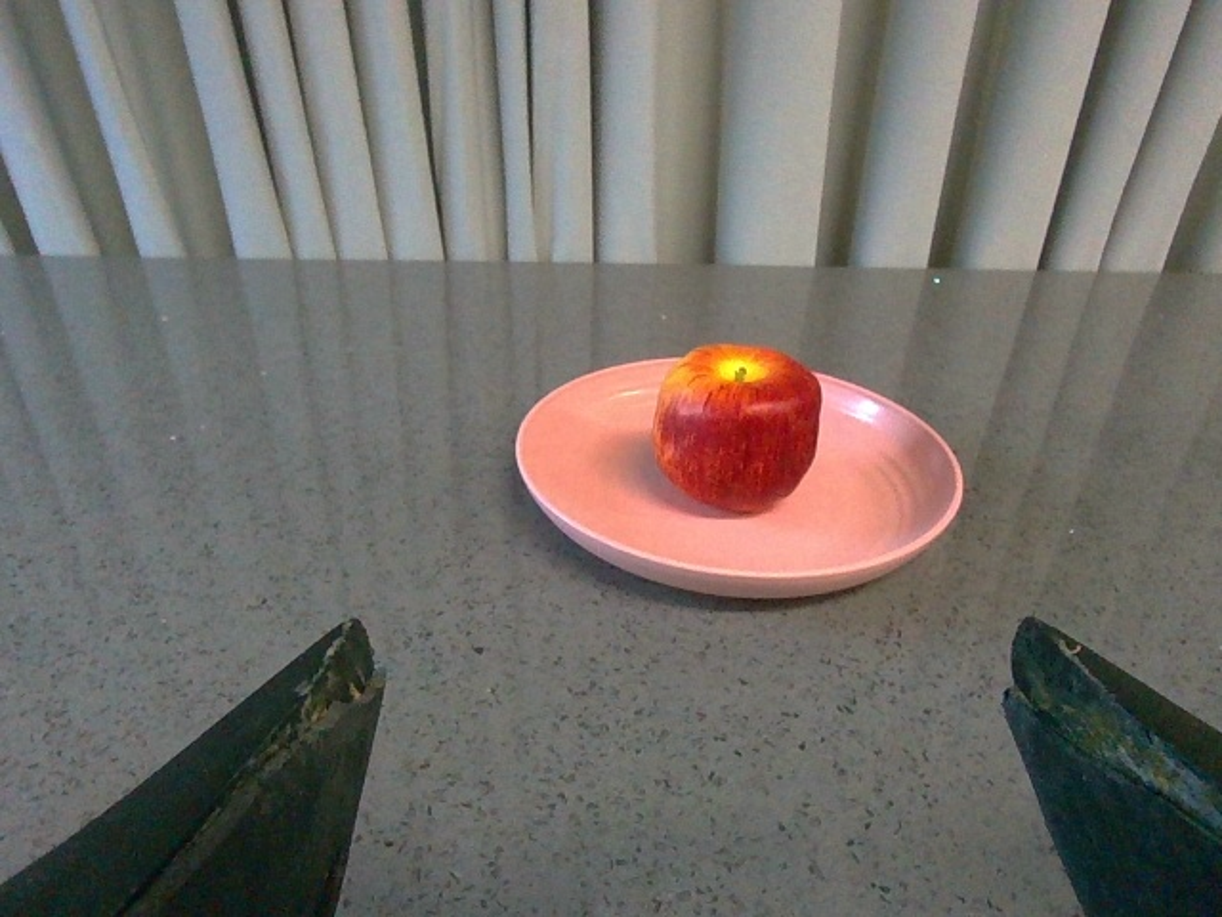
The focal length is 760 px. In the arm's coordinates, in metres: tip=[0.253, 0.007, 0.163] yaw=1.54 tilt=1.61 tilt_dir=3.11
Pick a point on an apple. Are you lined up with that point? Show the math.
Apple: at (736, 419)
Going straight down, the gripper lands: below the picture
Error right in the picture ≈ 0.042 m
Error up in the picture ≈ 0.191 m
Picture right, in the arm's axes = (cos(yaw), sin(yaw)) = (cos(1.54), sin(1.54)) = (0.031, 1.000)
Picture up, in the arm's axes = (-sin(yaw), cos(yaw)) = (-1.000, 0.031)
Move = error right × picture right + error up × picture up = 0.042 × (0.031, 1.000) + 0.191 × (-1.000, 0.031) = (-0.190, 0.048) m
New position = tip + move = (0.253, 0.007) + (-0.190, 0.048) = (0.063, 0.055) m
Distance to move = √((-0.190)² + 0.048²) = 0.196 m
Lined up (within 0.02 m)? 0.196 ≥ 0.02, so no
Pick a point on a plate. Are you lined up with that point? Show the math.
Plate: at (881, 491)
Going straight down, the gripper lands: below the picture
Error right in the picture ≈ 0.119 m
Error up in the picture ≈ 0.224 m
Picture right, in the arm's axes = (cos(yaw), sin(yaw)) = (cos(1.54), sin(1.54)) = (0.031, 1.000)
Picture up, in the arm's axes = (-sin(yaw), cos(yaw)) = (-1.000, 0.031)
Move = error right × picture right + error up × picture up = 0.119 × (0.031, 1.000) + 0.224 × (-1.000, 0.031) = (-0.220, 0.126) m
New position = tip + move = (0.253, 0.007) + (-0.220, 0.126) = (0.033, 0.133) m
Distance to move = √((-0.220)² + 0.126²) = 0.254 m
Lined up (within 0.02 m)? 0.254 ≥ 0.02, so no
